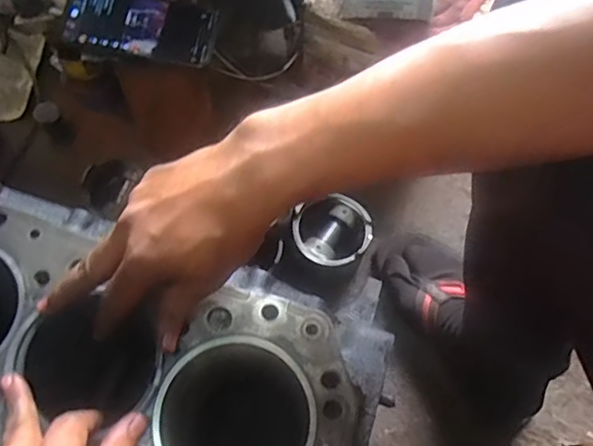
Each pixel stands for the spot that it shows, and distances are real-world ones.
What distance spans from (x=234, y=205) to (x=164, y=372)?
0.430 feet

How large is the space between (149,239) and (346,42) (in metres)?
0.481

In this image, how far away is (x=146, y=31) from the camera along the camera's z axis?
0.585 meters

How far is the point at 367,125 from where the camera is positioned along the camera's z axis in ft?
0.942

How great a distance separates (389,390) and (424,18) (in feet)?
1.459

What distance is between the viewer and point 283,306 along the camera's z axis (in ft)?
1.212

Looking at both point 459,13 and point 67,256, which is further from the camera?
point 459,13

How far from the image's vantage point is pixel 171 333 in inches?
13.46

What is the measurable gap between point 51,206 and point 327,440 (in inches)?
10.42

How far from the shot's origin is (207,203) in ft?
0.997

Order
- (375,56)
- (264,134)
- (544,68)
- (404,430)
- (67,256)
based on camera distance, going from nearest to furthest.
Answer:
(544,68) < (264,134) < (67,256) < (404,430) < (375,56)

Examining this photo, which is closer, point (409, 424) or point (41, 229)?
point (41, 229)

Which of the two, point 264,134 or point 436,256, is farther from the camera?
point 436,256

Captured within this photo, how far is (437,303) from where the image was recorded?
628mm

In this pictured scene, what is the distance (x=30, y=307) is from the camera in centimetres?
36.3

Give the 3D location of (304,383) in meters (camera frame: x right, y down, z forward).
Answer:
(0.005, 0.106, 0.353)

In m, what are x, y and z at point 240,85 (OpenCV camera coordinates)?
(-0.078, -0.189, 0.740)

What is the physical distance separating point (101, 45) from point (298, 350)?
415 mm

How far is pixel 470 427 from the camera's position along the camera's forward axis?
0.635 m

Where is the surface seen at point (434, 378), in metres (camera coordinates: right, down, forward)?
(0.168, 0.189, 0.660)

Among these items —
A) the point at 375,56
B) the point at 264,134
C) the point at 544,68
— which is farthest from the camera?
the point at 375,56

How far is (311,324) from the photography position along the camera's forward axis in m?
0.366

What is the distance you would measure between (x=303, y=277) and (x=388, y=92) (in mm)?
439
